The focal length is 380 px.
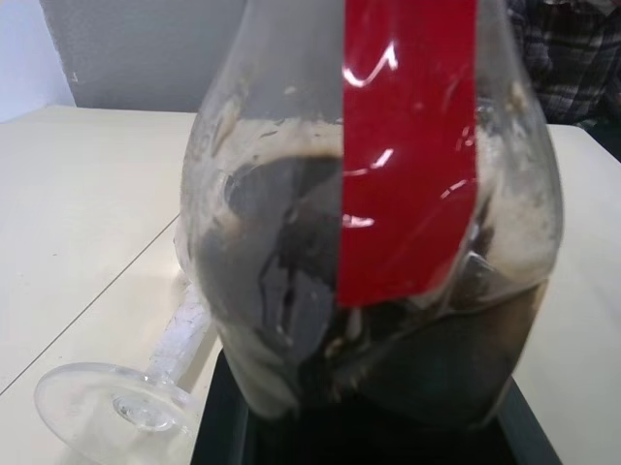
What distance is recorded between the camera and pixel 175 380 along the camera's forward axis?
181 mm

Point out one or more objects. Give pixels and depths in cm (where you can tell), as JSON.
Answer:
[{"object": "red label strip", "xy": [408, 165]}, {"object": "bottle", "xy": [292, 292]}, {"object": "wine glass", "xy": [117, 408]}, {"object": "checked shirt", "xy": [572, 49]}, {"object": "dark drink", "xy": [427, 368], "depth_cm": 6.1}]

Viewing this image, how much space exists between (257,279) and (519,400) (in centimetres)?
5.8

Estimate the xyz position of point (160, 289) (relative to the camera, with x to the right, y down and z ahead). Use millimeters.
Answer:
(-101, 36, 261)

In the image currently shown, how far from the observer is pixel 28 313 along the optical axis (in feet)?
0.793

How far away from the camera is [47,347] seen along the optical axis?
21.6cm

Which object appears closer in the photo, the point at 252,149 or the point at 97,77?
the point at 252,149

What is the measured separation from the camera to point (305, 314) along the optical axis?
66 millimetres

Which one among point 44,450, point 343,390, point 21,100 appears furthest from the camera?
point 21,100

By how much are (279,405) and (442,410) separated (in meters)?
0.026

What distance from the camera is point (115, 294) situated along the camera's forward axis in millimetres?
256

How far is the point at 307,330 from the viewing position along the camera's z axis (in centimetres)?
6.4

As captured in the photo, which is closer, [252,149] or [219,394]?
[219,394]

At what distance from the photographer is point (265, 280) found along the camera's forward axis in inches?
3.45

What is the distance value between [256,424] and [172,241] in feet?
0.876

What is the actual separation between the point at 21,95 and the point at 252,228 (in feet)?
2.280

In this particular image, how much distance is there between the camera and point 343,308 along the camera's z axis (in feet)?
0.216

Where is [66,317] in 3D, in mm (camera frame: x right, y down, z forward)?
(-152, 51, 238)
